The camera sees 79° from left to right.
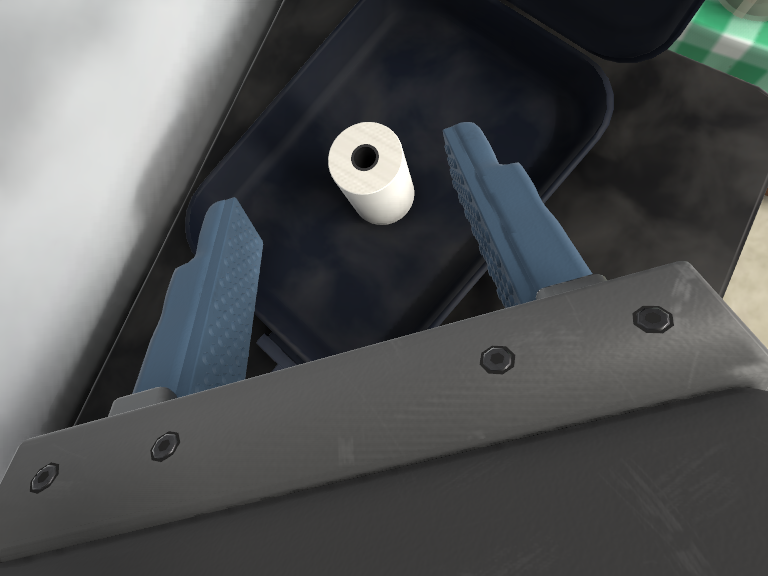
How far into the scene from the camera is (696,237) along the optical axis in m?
0.268

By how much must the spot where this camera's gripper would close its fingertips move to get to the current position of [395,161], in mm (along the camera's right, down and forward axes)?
(18, -33, 89)

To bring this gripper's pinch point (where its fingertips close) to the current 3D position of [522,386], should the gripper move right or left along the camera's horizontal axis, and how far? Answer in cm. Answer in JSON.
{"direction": "right", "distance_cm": 3.0}

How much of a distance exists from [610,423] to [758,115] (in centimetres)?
31.3

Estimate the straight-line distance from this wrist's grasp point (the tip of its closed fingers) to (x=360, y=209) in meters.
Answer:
0.121

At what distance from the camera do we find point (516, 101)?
0.962 feet

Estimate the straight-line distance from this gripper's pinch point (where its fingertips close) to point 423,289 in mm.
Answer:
143

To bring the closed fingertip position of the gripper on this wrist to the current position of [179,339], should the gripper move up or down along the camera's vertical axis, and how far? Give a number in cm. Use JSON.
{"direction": "down", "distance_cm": 4.4}

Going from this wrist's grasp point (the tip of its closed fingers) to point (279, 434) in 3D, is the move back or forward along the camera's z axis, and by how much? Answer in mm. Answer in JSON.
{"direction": "back", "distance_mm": 85}

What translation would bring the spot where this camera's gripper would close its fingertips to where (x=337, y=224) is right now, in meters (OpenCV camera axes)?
(-0.018, -0.009, 0.150)

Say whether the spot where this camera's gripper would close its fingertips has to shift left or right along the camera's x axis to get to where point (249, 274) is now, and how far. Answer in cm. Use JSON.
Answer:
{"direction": "left", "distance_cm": 2.9}

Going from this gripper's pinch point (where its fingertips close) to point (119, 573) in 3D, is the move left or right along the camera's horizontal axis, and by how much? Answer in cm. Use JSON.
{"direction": "left", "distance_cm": 2.0}

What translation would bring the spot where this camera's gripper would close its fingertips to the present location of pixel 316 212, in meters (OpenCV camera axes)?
(-0.032, -0.017, 0.154)

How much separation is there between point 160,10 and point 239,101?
0.069 meters

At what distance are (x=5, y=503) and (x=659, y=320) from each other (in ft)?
0.321

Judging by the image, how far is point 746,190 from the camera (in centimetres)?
26.7

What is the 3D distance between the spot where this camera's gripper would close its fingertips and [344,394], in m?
0.097

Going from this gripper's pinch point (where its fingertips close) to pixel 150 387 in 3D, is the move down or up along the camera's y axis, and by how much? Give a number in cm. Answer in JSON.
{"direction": "down", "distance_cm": 5.3}

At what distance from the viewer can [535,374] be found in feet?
0.198

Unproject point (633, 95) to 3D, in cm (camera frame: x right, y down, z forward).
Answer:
(15.3, -11.8, 28.6)
